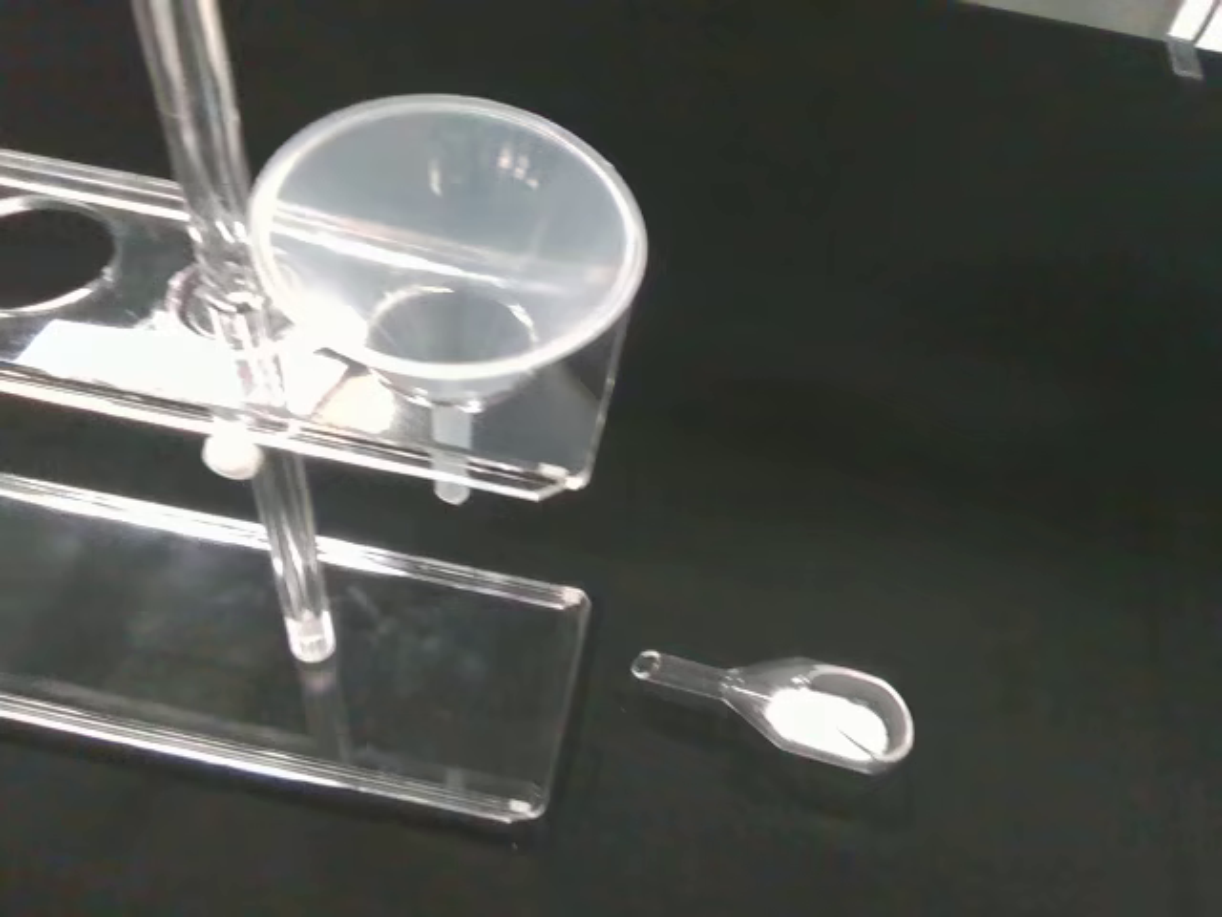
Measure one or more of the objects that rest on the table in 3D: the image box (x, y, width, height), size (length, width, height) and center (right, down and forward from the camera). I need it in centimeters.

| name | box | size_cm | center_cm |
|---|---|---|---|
| clear glass weighing scoop | [632, 651, 283, 123] | [10.7, 3.2, 1.7] | [6.2, 9.3, 44.7] |

